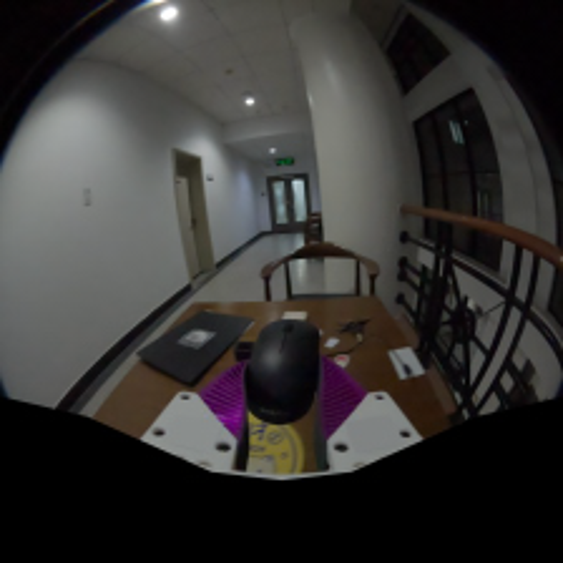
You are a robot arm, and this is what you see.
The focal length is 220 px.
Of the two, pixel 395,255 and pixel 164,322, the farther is pixel 164,322.
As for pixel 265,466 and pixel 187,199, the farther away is pixel 187,199.
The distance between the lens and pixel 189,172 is 3.29 m.
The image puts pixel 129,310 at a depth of 1.87 m.
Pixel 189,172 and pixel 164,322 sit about 2.60 m from each other.
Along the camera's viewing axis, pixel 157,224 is 2.32 m out.
